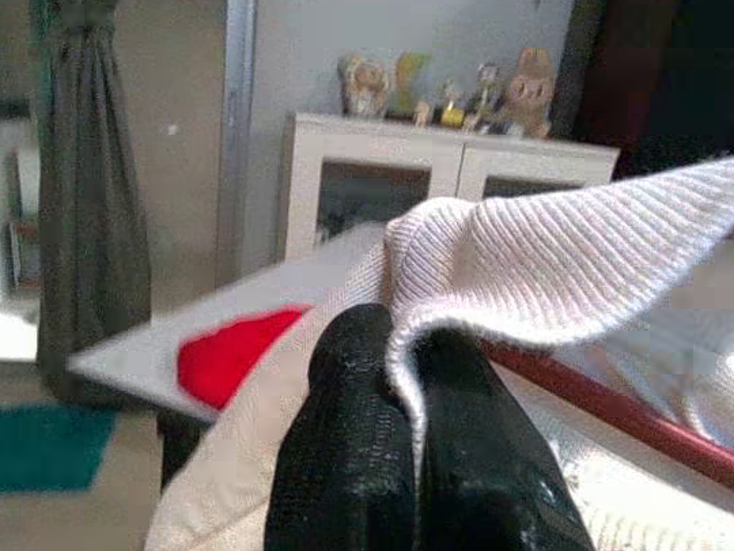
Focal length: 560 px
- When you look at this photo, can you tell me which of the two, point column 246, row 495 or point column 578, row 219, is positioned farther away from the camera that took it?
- Looks like point column 246, row 495.
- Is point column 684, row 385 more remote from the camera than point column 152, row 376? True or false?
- false
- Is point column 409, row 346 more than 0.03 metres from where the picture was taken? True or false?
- true
